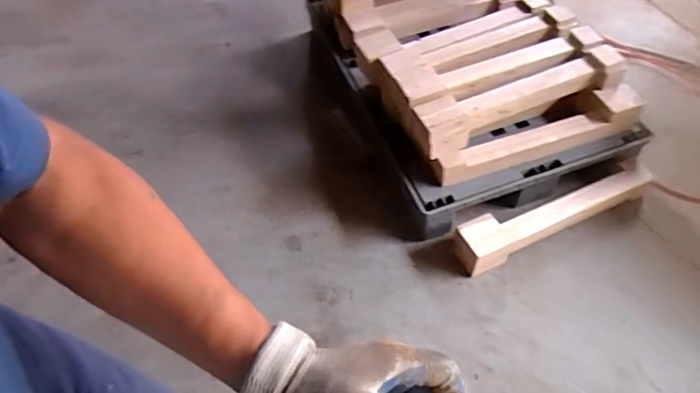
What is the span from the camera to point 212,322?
0.36 m

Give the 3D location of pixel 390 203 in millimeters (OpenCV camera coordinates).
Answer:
(121, 21, 1495)

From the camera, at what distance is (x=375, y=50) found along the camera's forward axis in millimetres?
1555

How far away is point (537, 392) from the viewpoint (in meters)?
1.22

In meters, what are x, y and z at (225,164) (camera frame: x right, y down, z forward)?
(-0.403, -0.104, 1.694)

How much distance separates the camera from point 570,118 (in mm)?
1458

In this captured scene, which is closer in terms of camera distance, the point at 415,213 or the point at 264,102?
the point at 415,213

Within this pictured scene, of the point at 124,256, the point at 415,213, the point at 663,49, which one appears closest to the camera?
the point at 124,256

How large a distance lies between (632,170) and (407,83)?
0.73 meters

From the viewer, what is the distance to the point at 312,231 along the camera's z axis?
1498 mm

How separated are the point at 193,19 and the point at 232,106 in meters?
0.62

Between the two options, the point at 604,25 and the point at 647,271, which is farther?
the point at 604,25

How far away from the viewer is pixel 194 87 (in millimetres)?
1990

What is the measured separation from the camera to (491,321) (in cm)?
133.2

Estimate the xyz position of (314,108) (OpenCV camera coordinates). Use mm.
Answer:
(-125, -313, 1827)

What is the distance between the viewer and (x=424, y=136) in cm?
136.1

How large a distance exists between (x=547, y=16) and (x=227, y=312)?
5.119 feet

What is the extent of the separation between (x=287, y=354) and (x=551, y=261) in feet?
3.96

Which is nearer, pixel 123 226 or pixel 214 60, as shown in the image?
pixel 123 226

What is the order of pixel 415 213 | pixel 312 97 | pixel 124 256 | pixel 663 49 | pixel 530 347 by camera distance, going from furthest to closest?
pixel 663 49 → pixel 312 97 → pixel 415 213 → pixel 530 347 → pixel 124 256

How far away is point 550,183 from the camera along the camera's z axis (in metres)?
1.49

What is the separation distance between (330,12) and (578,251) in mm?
1144

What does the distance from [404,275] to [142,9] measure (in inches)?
70.19
